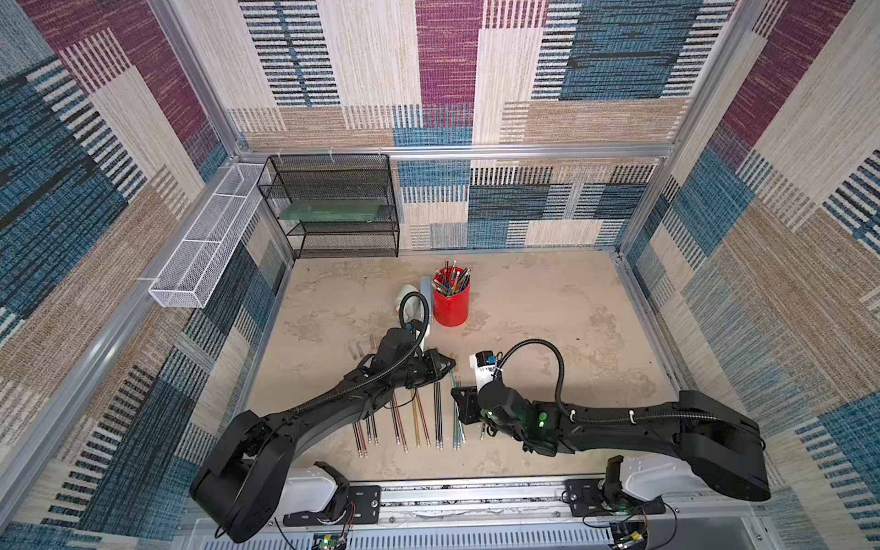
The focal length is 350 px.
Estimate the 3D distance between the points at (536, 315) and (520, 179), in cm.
41.7
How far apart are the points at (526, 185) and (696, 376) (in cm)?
71.0
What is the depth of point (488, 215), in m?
1.163
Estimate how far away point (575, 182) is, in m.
1.072
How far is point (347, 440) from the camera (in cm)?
83.6
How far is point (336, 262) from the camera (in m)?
1.214
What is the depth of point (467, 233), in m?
1.217
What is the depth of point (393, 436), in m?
0.840
